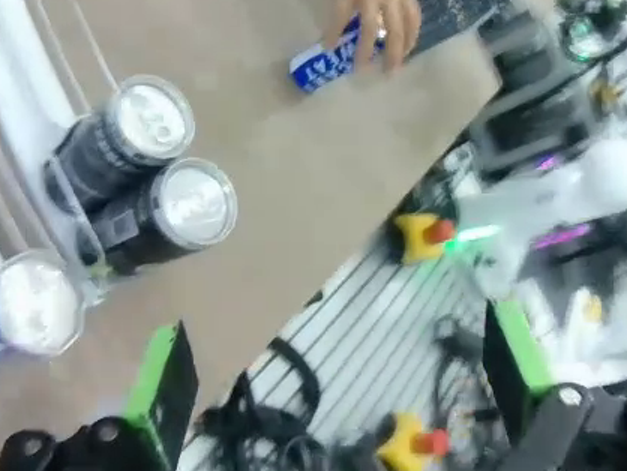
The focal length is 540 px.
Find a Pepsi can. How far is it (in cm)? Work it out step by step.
Pixel: (182, 212)
Edges: (151, 179), (182, 255)
Apparent size = sqrt((182 - 151)^2 + (255 - 179)^2) = 82 px
Real size: about 4.9 cm
Depth = focal length * real size / apparent size = 540 * 4.9 / 82 = 32.3 cm
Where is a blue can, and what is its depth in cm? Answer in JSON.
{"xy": [315, 66], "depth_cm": 63.7}
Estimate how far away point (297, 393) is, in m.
0.680
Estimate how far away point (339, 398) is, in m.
0.725
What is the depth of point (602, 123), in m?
2.689
